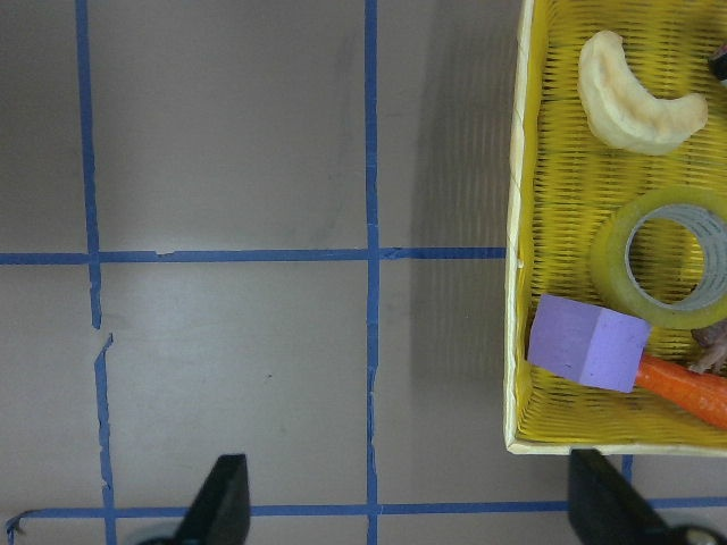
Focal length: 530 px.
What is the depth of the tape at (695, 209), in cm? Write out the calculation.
Actual span ≈ 10.5 cm
Edge pixels: (658, 190), (658, 325)
Span in the image = 325 - 190 = 135 px
Depth = focal length · actual span / span in the image = 530 · 10.5 / 135 = 41.2 cm
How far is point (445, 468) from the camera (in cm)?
48.7
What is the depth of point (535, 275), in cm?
45.8
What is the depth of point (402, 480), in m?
0.488
